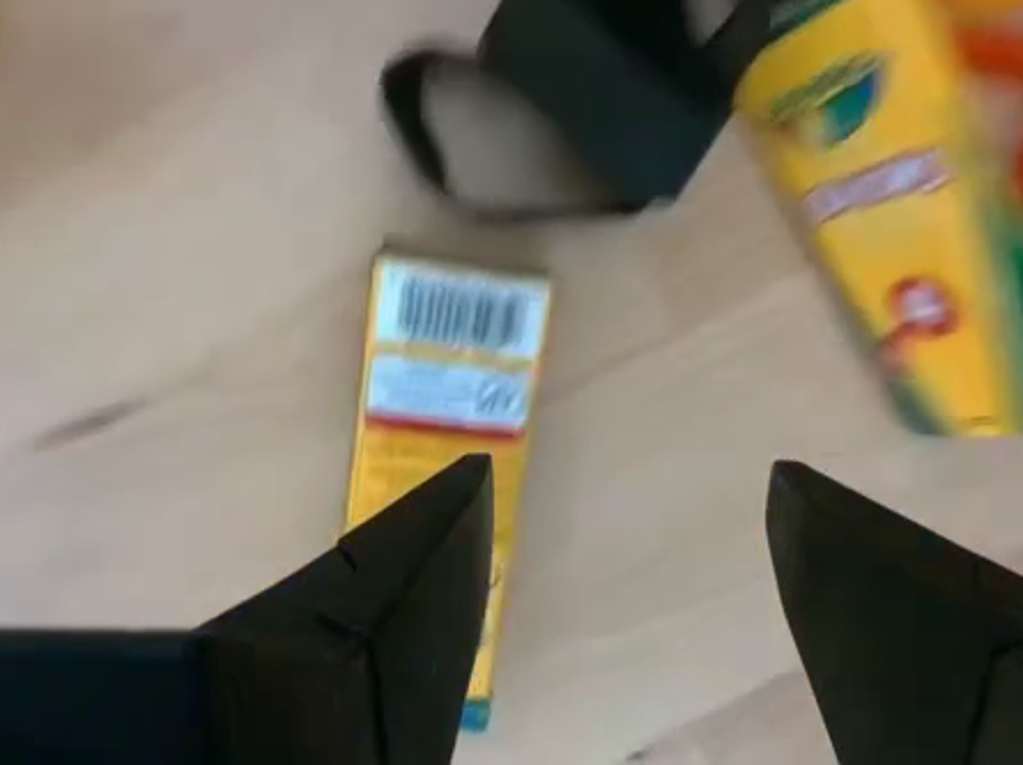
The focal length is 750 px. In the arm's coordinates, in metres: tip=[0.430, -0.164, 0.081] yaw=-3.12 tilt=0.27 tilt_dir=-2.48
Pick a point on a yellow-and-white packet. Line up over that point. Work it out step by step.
Yellow-and-white packet: pixel (447, 384)
Going straight down, the gripper lands at: (537, 388)
Offset right in the image ~ -0.021 m
Offset up in the image ~ 0.001 m
Image right, in the arm's axes = (cos(yaw), sin(yaw)) = (cos(-3.12), sin(-3.12)) = (-1.000, -0.022)
Image up, in the arm's axes = (-sin(yaw), cos(yaw)) = (0.022, -1.000)
Move = offset right * image right + offset up * image up = -0.021 * (-1.000, -0.022) + 0.001 * (0.022, -1.000) = (0.021, -0.001) m
Target = tip + move = (0.430, -0.164) + (0.021, -0.001) = (0.451, -0.165) m
Length of the move = sqrt(0.021**2 + (-0.001)**2) = 0.021 m
Already lined up (within 0.02 m)? 0.021 >= 0.02, so no
